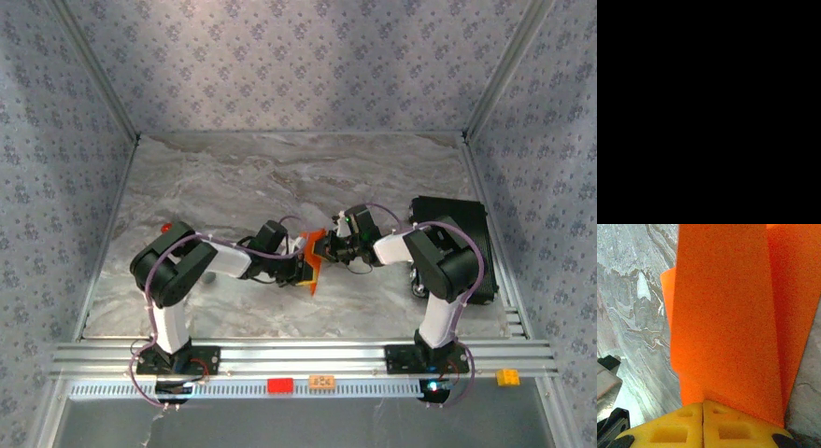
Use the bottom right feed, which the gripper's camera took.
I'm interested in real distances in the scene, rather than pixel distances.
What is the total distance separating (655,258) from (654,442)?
92 mm

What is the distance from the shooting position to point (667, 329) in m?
0.121

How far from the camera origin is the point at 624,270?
0.157 m

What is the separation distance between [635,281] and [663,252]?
4.5cm

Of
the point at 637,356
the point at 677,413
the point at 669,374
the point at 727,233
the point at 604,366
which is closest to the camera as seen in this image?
the point at 727,233

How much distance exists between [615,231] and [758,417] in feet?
0.534

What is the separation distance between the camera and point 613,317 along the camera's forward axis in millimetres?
206

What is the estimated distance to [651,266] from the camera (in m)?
0.121

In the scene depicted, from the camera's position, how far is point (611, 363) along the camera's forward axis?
4.34 inches

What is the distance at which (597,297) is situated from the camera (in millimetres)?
242

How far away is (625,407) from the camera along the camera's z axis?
232 millimetres

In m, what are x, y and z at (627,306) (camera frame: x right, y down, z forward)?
(-0.065, -0.023, 0.167)

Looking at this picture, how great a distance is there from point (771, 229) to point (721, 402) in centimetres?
6.3

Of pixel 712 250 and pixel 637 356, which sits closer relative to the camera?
pixel 712 250

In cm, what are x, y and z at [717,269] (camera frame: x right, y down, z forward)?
(0.2, -1.8, 5.6)

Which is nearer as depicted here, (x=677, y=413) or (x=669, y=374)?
(x=677, y=413)

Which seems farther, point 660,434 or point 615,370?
point 615,370

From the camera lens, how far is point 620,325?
191 millimetres

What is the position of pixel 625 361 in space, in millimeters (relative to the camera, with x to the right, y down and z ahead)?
(-80, 24, 201)

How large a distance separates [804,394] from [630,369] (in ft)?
0.533

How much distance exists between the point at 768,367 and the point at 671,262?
0.071 m

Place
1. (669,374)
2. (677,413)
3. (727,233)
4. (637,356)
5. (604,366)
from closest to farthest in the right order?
(727,233)
(677,413)
(604,366)
(669,374)
(637,356)

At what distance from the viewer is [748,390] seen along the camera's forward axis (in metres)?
0.069
